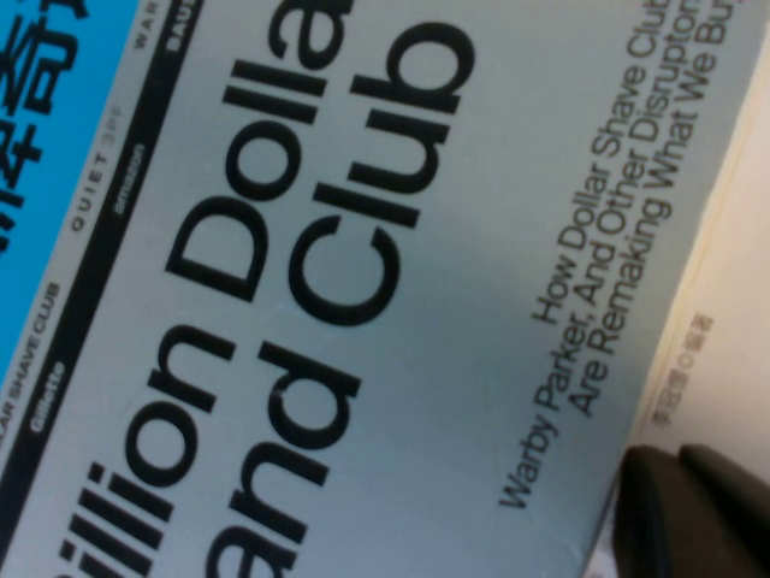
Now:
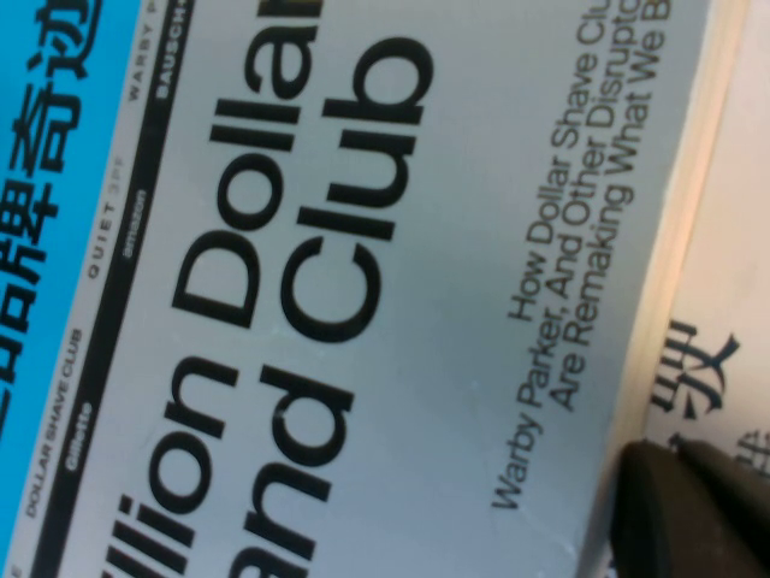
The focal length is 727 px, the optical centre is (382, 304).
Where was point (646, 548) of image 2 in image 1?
on the gripper
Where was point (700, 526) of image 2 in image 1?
on the gripper
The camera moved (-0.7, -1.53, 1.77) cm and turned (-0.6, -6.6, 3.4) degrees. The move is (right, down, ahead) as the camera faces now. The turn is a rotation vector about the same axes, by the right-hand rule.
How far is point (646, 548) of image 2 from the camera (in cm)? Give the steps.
In image 1: it moves with the camera, so can't triangulate
Depth by eye ≈ 9.6 cm
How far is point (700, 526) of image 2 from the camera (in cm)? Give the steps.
In image 1: it moves with the camera, so can't triangulate
Depth by eye ≈ 8.9 cm
